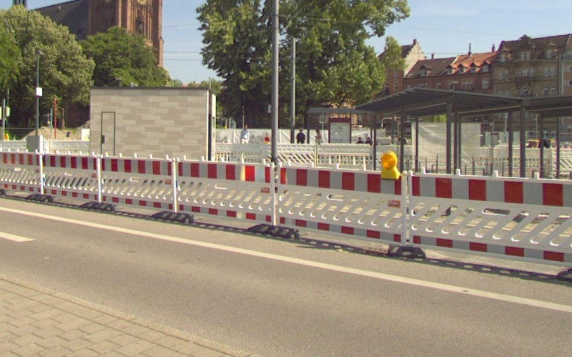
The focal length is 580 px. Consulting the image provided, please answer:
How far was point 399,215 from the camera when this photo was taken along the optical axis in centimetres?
1142

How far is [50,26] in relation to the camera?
2554 inches

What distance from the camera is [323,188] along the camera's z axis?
8921mm

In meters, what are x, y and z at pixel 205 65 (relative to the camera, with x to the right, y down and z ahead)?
(-8.06, -11.00, 57.35)

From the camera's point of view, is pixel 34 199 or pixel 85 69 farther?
pixel 85 69

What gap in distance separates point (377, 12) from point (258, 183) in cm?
5134

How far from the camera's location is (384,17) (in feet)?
187

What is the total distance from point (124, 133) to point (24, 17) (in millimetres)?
57624

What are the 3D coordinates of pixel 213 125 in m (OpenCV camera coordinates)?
(-2.47, -1.77, 19.71)

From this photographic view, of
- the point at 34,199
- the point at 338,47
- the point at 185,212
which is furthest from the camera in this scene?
the point at 338,47

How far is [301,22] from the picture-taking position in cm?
5424

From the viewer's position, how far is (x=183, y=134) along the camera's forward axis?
1733cm

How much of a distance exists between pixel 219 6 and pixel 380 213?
5566cm

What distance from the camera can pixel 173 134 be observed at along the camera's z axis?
1734cm

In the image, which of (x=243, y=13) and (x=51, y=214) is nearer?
(x=51, y=214)

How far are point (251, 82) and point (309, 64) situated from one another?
28.7ft

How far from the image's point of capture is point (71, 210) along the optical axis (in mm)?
11211

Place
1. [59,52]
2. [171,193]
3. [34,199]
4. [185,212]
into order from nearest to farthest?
[185,212] < [34,199] < [171,193] < [59,52]

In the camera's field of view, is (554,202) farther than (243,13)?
No

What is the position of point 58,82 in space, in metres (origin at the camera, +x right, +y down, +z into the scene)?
(-25.67, -10.48, 62.40)

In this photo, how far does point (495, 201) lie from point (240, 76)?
4771cm

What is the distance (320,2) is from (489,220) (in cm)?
4571

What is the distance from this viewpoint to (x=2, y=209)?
1117 cm
